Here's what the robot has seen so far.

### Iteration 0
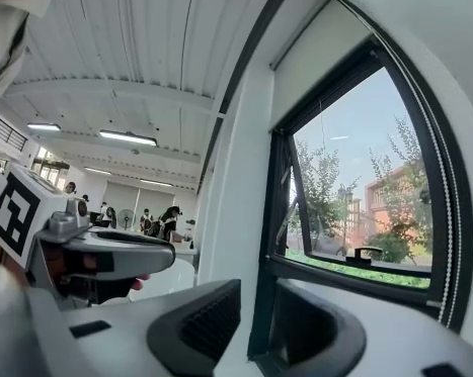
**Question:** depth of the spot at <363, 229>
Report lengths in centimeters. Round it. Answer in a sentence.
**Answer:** Looking through the camera, the spot at <363, 229> is about 47 centimeters away.

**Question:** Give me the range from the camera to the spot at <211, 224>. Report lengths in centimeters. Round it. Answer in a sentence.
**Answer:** Along the camera's viewing axis, the spot at <211, 224> is 155 centimeters out.

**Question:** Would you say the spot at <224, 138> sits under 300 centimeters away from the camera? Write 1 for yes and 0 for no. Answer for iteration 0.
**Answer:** 1


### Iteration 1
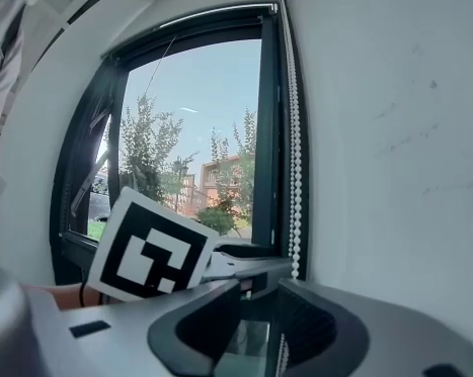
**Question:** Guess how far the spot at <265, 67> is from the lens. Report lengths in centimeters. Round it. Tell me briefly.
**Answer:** The depth of the spot at <265, 67> is 30 centimeters.

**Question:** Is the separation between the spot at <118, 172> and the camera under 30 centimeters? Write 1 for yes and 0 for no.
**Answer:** 0

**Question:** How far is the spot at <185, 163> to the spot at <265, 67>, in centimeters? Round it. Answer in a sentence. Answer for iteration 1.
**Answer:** As the crow flies, the spot at <185, 163> to the spot at <265, 67> is 37 centimeters.

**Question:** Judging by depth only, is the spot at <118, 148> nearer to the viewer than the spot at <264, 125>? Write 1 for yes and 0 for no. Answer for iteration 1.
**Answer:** 0


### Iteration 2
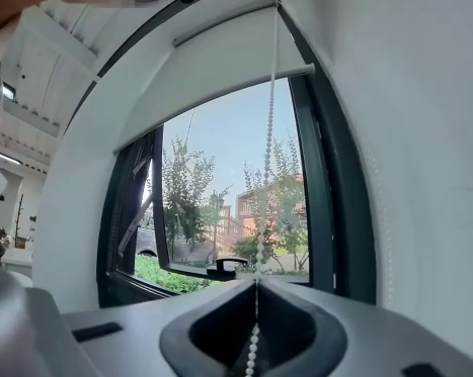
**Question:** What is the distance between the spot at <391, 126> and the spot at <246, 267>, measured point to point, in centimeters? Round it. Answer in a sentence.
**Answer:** The straight-line distance between the spot at <391, 126> and the spot at <246, 267> is 51 centimeters.

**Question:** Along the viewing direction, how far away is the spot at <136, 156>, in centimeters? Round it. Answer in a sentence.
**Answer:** The estimated depth of the spot at <136, 156> from the camera is 63 centimeters.

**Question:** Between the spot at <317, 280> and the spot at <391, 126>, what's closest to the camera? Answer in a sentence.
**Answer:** Depth-wise, of the spot at <317, 280> and the spot at <391, 126>, the nearer is the spot at <391, 126>.


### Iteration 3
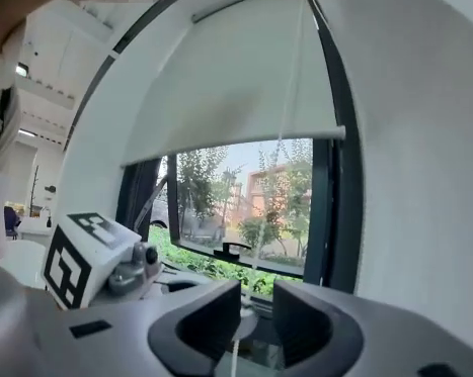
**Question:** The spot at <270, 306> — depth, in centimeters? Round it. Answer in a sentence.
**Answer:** Seen from the camera, the spot at <270, 306> lies at a depth of 24 centimeters.

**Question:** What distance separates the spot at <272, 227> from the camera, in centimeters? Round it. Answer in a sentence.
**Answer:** The camera is separated from the spot at <272, 227> by 49 centimeters.

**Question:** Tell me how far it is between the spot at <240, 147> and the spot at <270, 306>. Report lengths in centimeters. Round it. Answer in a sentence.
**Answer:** The distance separating the spot at <240, 147> and the spot at <270, 306> is roughly 52 centimeters.

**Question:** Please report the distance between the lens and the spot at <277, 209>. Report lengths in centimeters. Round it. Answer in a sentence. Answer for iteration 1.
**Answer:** Seen from the camera, the spot at <277, 209> lies at a depth of 24 centimeters.

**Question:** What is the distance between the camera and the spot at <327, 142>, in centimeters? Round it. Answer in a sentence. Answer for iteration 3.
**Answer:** Measured from the camera, the spot at <327, 142> is 26 centimeters away.


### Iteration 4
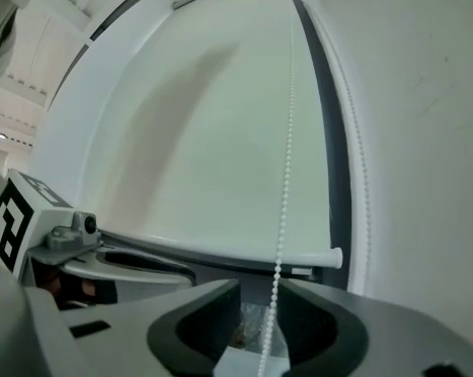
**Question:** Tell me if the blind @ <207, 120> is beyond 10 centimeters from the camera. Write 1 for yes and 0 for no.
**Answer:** 1

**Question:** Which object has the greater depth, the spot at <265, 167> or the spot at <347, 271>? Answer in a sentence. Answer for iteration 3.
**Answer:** Comparing the spot at <265, 167> with the spot at <347, 271>, the object at greater depth is the spot at <265, 167>.

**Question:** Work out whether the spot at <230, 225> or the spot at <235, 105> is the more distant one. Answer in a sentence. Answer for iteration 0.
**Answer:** Of the pair the spot at <230, 225> and the spot at <235, 105>, the one farther out is the spot at <235, 105>.

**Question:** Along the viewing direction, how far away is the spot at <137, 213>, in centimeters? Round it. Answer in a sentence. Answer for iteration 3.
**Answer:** The spot at <137, 213> lies at roughly 60 centimeters from the camera.

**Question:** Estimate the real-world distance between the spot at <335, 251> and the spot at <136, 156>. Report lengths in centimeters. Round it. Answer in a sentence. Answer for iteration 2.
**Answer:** The spot at <335, 251> and the spot at <136, 156> sit about 78 centimeters from each other.

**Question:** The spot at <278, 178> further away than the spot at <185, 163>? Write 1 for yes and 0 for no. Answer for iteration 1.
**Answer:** 0

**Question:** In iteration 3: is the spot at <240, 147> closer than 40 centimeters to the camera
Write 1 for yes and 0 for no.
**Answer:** 0

